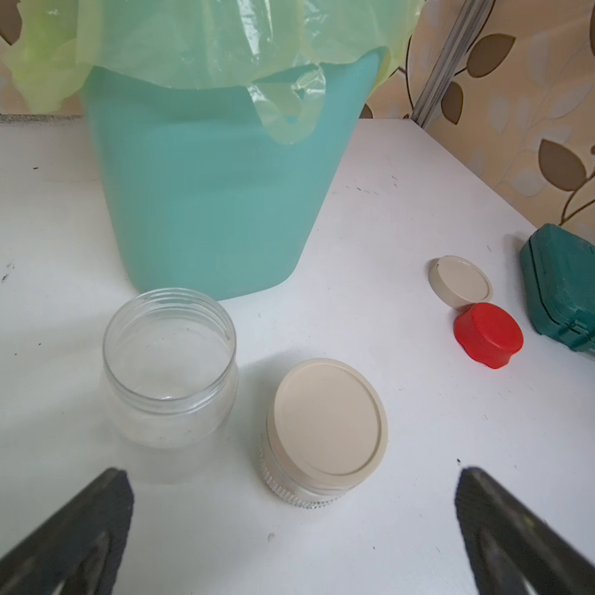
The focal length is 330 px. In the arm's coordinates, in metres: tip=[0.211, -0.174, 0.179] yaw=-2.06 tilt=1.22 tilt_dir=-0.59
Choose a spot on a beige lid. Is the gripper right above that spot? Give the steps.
Beige lid: pixel (327, 419)
Where the gripper would land: (224, 558)
Error right in the picture ≈ 0.050 m
Error up in the picture ≈ 0.063 m
Picture right, in the arm's axes = (cos(yaw), sin(yaw)) = (cos(-2.06), sin(-2.06)) = (-0.470, -0.883)
Picture up, in the arm's axes = (-sin(yaw), cos(yaw)) = (0.883, -0.470)
Move = error right × picture right + error up × picture up = 0.050 × (-0.470, -0.883) + 0.063 × (0.883, -0.470) = (0.032, -0.074) m
Goal = tip + move = (0.211, -0.174) + (0.032, -0.074) = (0.243, -0.248) m
Length of the move = √(0.032² + (-0.074)²) = 0.081 m
Lined up (within 0.02 m)? 0.081 ≥ 0.02, so no
